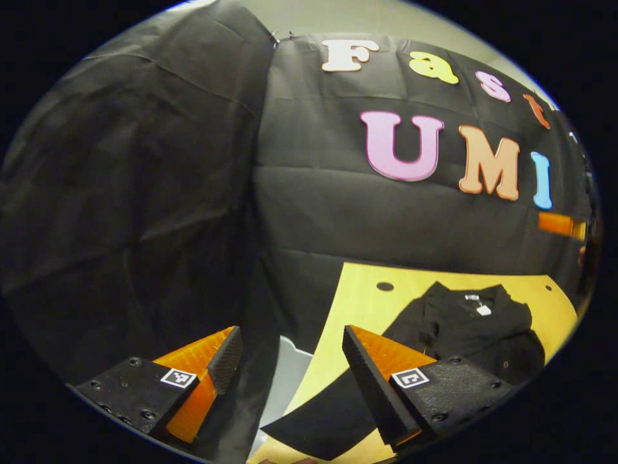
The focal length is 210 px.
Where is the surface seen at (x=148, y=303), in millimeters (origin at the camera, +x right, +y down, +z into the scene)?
(-293, 150, 268)

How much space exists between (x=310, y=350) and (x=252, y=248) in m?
0.79

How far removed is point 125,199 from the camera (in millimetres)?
216

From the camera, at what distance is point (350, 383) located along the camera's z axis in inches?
8.68

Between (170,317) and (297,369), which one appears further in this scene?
(297,369)

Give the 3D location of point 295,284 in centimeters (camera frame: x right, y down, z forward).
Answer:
(-6.0, 26.7, 88.5)

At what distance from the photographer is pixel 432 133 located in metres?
0.56

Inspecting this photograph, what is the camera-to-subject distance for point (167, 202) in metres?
0.31

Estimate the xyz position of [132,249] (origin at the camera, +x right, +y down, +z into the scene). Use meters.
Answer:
(-0.287, 0.031, 0.241)

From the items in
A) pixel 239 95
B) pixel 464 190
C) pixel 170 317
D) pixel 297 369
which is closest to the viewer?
pixel 170 317

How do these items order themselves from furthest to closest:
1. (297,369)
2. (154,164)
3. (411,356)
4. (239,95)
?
(297,369), (239,95), (154,164), (411,356)

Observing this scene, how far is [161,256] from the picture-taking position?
1.013 ft

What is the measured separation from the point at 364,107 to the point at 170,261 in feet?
2.69

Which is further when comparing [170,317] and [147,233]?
[170,317]

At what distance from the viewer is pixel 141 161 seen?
0.23m

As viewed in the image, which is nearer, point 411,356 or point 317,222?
point 411,356

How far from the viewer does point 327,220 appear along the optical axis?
76.6cm

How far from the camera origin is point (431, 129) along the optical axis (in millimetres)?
556

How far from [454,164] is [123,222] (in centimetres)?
92.8

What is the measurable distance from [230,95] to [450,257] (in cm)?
100.7

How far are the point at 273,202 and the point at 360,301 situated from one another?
1.796ft

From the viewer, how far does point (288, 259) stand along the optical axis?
0.85m

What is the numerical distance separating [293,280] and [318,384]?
0.67 meters
